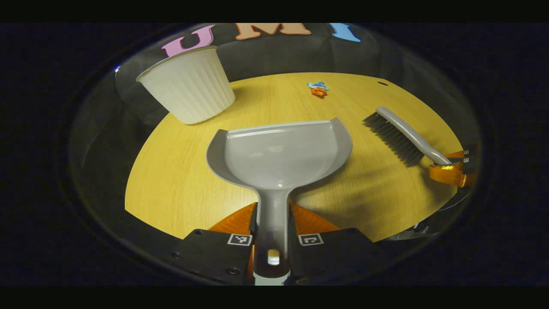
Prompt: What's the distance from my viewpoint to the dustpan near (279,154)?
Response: 20.1 centimetres

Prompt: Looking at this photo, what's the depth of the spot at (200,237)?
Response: 6.7 centimetres

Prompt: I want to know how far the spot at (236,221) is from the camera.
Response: 9.9 centimetres

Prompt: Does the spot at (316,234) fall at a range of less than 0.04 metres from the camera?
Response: nope

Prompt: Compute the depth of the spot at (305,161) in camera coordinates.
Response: 18.9 centimetres

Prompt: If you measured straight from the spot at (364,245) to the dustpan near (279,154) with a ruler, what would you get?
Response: 17.0 centimetres

